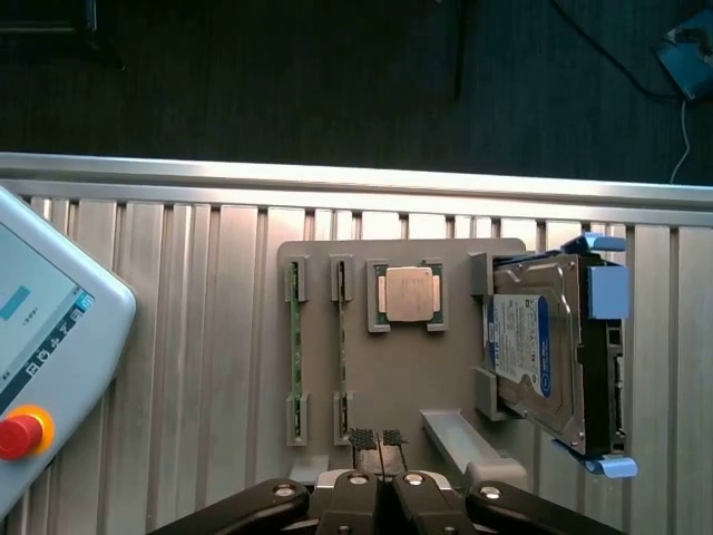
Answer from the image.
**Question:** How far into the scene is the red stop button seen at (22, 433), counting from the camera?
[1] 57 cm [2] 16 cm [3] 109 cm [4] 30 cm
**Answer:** [4] 30 cm

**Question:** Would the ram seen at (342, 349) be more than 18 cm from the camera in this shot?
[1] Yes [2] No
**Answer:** [1] Yes

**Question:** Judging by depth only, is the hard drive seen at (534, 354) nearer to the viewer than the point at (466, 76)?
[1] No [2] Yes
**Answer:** [2] Yes

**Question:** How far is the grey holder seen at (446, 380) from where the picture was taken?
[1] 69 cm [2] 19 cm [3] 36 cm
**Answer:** [3] 36 cm

